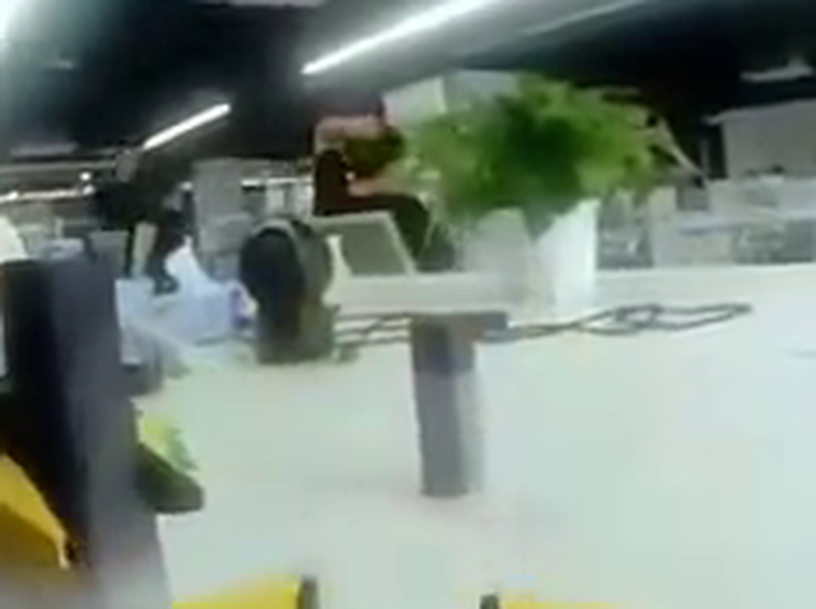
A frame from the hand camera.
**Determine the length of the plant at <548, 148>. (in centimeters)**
Approx. 32.2 centimeters

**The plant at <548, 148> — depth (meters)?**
Approx. 0.966 meters

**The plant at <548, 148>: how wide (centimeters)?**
Approx. 18.1 centimeters

